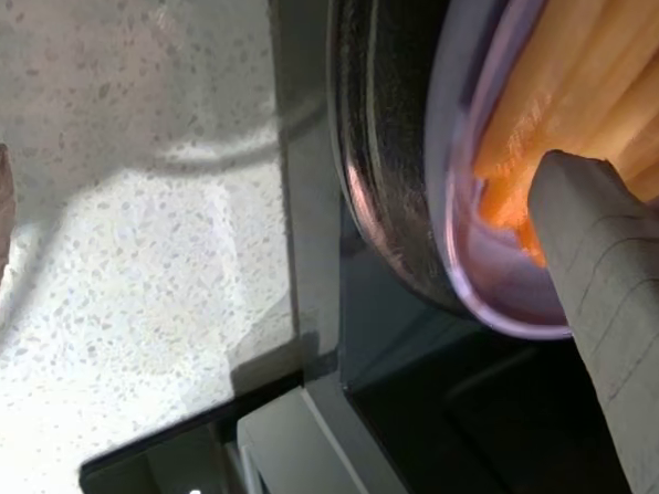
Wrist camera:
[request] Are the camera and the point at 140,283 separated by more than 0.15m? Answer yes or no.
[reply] Yes.
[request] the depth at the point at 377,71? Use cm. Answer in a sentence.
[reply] Relative to the camera, the point at 377,71 sits at a depth of 13.5cm.
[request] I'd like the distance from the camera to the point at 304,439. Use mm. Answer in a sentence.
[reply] In camera coordinates, the point at 304,439 has a depth of 289mm.
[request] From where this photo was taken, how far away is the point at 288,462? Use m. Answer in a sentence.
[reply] From the lens, the point at 288,462 is about 0.285m away.
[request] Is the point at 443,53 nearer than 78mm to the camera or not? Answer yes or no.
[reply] No.
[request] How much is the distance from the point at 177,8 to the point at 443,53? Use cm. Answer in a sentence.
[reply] In the real scene, the point at 177,8 and the point at 443,53 are separated by 8.8cm, point to point.
